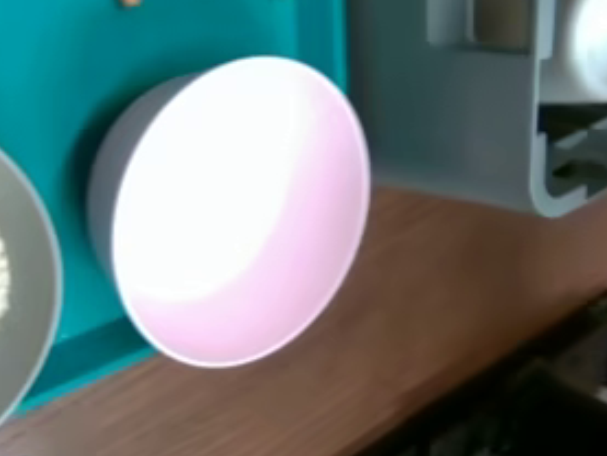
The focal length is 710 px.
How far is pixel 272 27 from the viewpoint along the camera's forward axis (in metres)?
0.308

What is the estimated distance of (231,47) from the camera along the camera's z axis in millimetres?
296

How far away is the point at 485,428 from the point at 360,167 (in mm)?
247

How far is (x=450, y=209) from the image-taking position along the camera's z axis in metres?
0.428

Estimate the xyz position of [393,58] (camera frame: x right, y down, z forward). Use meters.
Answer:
(0.039, -0.075, 0.322)

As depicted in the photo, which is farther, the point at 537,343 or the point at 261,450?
the point at 537,343

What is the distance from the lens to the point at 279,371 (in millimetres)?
371

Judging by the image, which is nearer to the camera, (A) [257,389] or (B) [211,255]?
(B) [211,255]

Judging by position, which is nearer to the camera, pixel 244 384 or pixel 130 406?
pixel 130 406

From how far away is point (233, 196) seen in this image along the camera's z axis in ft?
1.003

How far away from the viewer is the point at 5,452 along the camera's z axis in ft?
0.912

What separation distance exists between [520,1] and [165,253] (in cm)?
16.7

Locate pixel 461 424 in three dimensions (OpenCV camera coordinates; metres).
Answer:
(0.098, 0.124, 0.454)

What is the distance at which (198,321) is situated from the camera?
0.298m

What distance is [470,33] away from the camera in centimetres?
29.2

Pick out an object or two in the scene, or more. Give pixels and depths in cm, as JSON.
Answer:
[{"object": "rice bowl", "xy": [29, 323], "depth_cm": 23.1}, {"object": "empty bowl", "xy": [237, 209], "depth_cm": 30.9}, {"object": "teal tray", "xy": [191, 47], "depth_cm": 28.4}]

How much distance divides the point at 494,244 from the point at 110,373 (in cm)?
26.9

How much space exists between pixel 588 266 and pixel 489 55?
327mm
